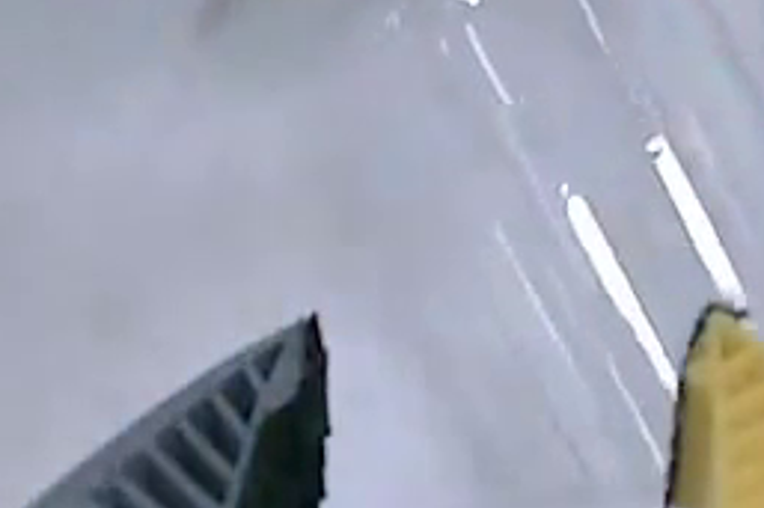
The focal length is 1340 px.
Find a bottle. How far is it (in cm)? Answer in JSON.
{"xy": [566, 164], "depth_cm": 18.9}
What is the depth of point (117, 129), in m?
0.189
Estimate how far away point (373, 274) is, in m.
0.191
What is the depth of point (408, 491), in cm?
19.4
